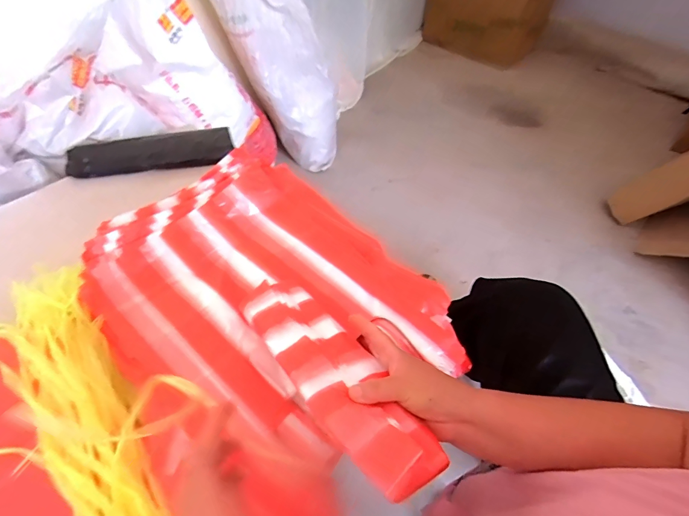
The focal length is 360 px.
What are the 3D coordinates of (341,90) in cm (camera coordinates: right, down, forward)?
(-1.9, -77.2, 171.3)

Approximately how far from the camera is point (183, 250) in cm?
55.4

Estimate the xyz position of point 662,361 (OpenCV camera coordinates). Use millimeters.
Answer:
(898, 297, 1033)

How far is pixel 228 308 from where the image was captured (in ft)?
1.675

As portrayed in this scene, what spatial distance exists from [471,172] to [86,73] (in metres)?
1.408

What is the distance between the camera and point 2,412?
49.7 centimetres

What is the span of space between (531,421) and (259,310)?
0.327 metres

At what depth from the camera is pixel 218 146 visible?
825mm

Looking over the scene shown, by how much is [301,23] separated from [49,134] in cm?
77.5

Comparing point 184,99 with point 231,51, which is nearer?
point 184,99

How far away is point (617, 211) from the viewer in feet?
4.197

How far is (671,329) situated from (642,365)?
15.7 centimetres

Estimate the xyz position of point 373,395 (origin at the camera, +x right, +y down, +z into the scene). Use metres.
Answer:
(0.028, 0.138, 0.355)

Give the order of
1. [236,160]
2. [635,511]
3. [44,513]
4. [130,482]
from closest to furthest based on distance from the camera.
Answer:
[635,511] < [130,482] < [44,513] < [236,160]

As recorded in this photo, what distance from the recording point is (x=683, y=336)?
106.6 centimetres

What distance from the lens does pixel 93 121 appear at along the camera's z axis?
858 mm

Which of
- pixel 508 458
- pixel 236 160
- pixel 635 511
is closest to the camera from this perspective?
pixel 635 511

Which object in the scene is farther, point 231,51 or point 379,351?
point 231,51

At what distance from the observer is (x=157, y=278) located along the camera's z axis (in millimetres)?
514

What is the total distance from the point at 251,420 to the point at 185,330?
0.509 ft

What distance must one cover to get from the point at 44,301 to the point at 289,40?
1.022 m

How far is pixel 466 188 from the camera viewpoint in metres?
1.607

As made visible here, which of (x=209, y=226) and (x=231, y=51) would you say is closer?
(x=209, y=226)
